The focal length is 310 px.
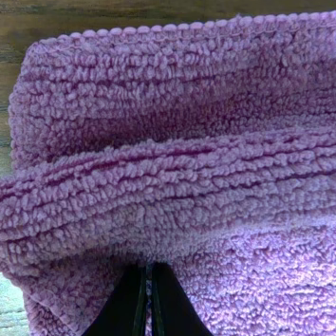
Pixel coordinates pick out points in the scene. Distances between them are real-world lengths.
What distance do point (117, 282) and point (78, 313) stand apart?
0.01m

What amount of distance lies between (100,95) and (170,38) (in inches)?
0.83

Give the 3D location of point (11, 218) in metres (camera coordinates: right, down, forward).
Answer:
(-0.034, 0.011, 0.065)

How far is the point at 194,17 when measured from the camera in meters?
0.08

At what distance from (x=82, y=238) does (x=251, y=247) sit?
0.162 feet

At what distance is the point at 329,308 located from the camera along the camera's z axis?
0.10 metres

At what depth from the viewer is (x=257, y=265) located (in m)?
0.09

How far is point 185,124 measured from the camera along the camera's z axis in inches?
3.12

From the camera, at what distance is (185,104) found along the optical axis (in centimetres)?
7.7

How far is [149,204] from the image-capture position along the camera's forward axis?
7.0 cm

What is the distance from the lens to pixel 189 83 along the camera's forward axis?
7.5 cm

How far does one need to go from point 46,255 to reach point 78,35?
0.05m

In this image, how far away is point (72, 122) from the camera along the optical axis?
0.237 ft

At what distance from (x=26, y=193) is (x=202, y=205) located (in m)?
0.04

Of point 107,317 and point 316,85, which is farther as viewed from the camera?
point 316,85

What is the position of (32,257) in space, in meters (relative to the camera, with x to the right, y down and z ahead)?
(-0.031, 0.020, 0.068)

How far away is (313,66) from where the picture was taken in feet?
0.26

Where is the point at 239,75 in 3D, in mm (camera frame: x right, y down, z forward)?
(17, -23, 77)

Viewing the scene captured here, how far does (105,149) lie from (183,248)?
3.5cm
